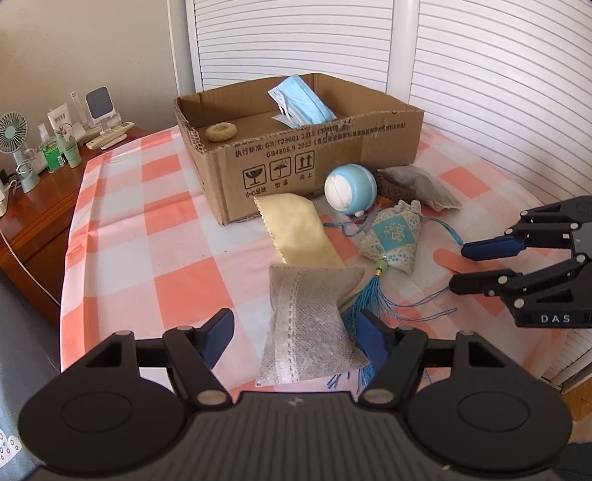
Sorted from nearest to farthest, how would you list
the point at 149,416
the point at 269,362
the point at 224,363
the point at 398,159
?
the point at 149,416 → the point at 269,362 → the point at 224,363 → the point at 398,159

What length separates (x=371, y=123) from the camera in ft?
0.839

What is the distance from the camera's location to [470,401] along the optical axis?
5.0 centimetres

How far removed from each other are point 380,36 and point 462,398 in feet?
2.099

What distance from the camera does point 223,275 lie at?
0.218 meters

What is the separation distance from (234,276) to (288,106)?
246 millimetres

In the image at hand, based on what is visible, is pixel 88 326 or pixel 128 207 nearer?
pixel 88 326

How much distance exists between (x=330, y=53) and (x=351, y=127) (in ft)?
1.503

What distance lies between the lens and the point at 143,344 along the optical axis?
8.4 centimetres

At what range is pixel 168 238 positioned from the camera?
0.248 meters

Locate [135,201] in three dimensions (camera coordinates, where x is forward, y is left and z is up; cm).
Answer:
(28.9, 18.5, 4.6)

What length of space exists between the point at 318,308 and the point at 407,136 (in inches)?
9.52

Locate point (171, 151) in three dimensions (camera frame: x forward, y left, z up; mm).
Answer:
(379, 186, 133)

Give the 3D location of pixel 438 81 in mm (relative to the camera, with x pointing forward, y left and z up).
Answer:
(425, -269, 302)

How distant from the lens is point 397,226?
0.720ft

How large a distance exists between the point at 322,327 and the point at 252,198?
0.468ft

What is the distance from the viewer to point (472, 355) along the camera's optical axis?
7.7 centimetres

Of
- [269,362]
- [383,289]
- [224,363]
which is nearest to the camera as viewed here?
[269,362]

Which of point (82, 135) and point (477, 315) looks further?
point (82, 135)

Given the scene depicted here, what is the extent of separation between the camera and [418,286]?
0.202m

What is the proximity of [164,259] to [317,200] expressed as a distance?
0.156 m

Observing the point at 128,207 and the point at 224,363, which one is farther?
the point at 128,207

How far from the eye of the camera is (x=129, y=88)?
741 mm
